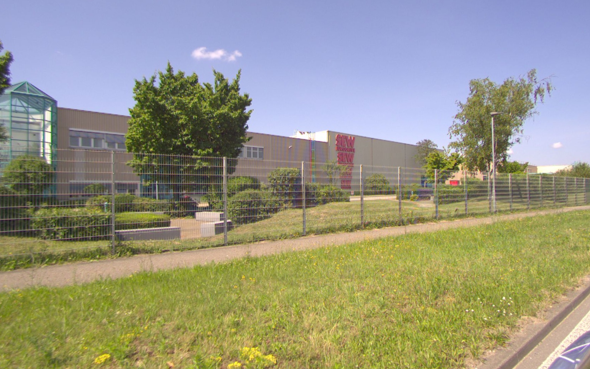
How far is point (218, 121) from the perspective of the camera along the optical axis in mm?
18647

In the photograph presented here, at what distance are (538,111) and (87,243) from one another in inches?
1018

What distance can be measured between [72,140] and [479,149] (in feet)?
148

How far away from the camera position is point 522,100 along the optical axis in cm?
2149

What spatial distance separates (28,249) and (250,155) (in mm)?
48738

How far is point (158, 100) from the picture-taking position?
1837 centimetres

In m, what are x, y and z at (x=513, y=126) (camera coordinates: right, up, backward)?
(12.91, 3.28, -21.31)

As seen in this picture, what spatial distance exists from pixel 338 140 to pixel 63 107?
4683 cm

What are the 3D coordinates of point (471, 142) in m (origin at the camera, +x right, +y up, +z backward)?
(11.67, 2.66, -23.83)

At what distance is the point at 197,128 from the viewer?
18.6m

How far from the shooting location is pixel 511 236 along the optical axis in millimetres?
9312

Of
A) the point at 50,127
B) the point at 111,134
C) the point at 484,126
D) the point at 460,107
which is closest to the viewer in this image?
the point at 484,126

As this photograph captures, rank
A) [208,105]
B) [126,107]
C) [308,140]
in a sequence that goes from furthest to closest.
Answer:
[308,140]
[126,107]
[208,105]

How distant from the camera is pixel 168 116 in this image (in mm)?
19619

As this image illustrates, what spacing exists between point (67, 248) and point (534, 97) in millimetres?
27897

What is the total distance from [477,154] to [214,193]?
17395mm

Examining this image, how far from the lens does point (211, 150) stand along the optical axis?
20330mm

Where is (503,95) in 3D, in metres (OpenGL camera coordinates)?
(12.85, 5.30, -22.20)

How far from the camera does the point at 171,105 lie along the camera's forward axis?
19167 millimetres

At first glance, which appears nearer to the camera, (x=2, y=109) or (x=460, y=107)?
(x=460, y=107)

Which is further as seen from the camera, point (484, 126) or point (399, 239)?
point (484, 126)

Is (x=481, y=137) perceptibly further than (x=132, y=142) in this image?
Yes

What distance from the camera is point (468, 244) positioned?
26.3ft
